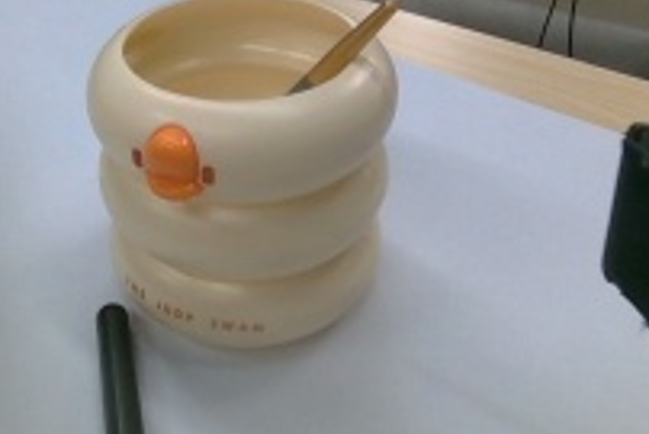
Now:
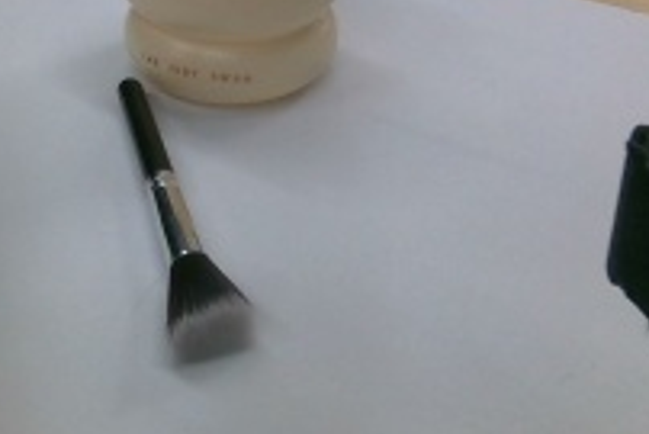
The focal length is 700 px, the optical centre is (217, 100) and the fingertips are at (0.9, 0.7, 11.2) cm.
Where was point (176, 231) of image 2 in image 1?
out of view
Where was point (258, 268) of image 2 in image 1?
out of view
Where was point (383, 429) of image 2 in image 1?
out of view
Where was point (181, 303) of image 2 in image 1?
out of view
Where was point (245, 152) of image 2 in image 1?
[245, 423]
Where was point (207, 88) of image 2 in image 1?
[205, 333]
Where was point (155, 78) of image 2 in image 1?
[144, 308]
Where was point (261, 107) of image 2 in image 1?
[276, 351]
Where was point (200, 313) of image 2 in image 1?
out of view
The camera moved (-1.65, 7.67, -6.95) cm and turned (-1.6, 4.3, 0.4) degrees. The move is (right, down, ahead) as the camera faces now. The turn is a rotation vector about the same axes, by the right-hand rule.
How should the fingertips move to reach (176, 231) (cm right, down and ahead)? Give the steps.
In image 1: out of view, so can't triangulate
Depth by eye ~ 23.5 cm
Right of the camera = (x - centre x) * depth / focal length = (176 - 217) * 23.5 / 700 = -1.4 cm
Down from the camera = (y - centre y) * depth / focal length = (231 - 100) * 23.5 / 700 = 4.4 cm
From the fingertips = (right, down, depth) - fingertips = (-1.4, 4.4, 23.5) - (0.9, 0.7, 11.2) = (-2.3, 3.7, 12.3) cm
Between the fingers? no
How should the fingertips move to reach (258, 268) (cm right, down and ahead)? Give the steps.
In image 1: out of view, so can't triangulate
Depth by eye ~ 23.7 cm
Right of the camera = (x - centre x) * depth / focal length = (258 - 217) * 23.7 / 700 = 1.4 cm
Down from the camera = (y - centre y) * depth / focal length = (268 - 100) * 23.7 / 700 = 5.7 cm
From the fingertips = (right, down, depth) - fingertips = (1.4, 5.7, 23.7) - (0.9, 0.7, 11.2) = (0.5, 5.0, 12.5) cm
Between the fingers? no
